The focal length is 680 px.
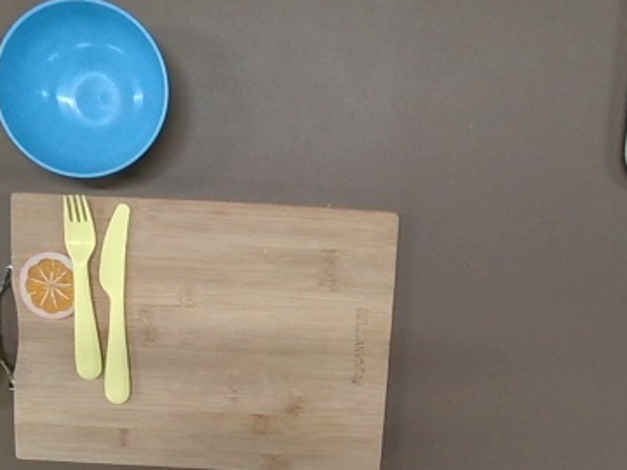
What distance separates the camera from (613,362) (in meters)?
0.609

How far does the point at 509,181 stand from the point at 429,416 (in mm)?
221

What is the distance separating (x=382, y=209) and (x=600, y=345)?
0.235 m

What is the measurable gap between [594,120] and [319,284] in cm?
27.7

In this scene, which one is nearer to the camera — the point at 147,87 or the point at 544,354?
the point at 147,87

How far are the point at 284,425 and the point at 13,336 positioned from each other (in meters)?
0.254

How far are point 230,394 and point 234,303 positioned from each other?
8.1 cm

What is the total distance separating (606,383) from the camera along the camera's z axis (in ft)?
2.000

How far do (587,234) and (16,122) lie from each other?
48.9cm

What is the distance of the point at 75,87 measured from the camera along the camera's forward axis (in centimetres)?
56.9

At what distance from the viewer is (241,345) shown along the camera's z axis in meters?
0.585

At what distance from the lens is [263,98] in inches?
23.15

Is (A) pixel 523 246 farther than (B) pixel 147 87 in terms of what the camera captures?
Yes

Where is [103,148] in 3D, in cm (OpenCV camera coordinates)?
(-17.4, -7.0, 56.7)

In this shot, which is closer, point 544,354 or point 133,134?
point 133,134

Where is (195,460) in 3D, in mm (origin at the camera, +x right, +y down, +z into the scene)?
(-106, 203, 588)

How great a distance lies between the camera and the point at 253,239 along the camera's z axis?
58.1cm

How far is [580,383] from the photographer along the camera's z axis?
1.997 feet

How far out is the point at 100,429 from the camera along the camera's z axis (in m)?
0.584

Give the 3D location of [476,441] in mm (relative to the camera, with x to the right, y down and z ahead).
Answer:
(150, 190, 607)

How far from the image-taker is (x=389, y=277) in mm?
586
